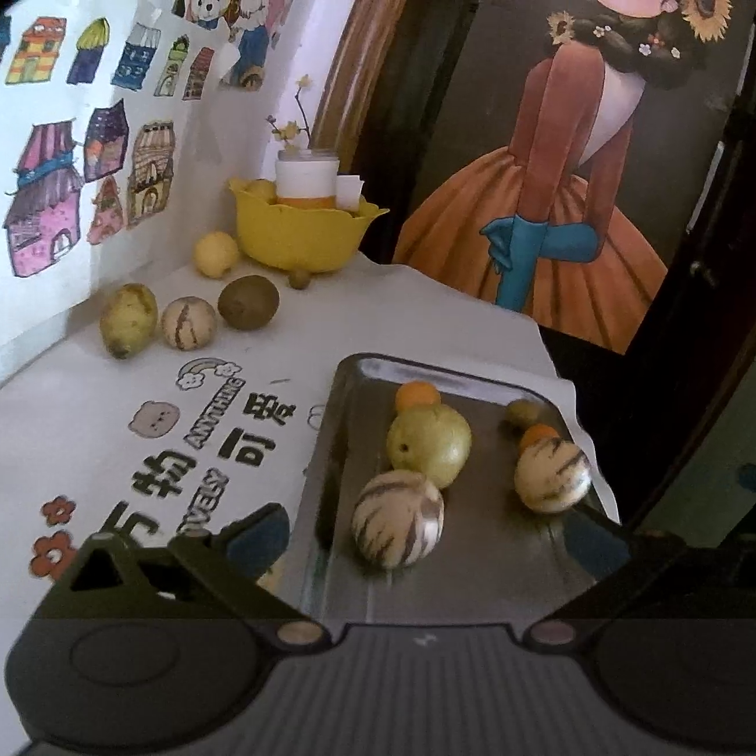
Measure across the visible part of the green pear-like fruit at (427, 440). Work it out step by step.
Real span ~ 5.2 cm
Endpoints: (391, 423), (467, 458)
Span in pixels = sqrt((467 - 391)**2 + (458 - 423)**2) = 84 px
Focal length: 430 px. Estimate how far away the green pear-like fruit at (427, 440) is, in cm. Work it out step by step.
Depth = focal length * real span / span in pixels = 430 * 5.2 / 84 = 26.6 cm
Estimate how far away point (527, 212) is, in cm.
81.0
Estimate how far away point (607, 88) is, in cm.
64.6
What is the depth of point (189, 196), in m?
0.40
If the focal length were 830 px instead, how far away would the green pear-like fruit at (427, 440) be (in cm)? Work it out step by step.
Depth = focal length * real span / span in pixels = 830 * 5.2 / 84 = 51.4 cm
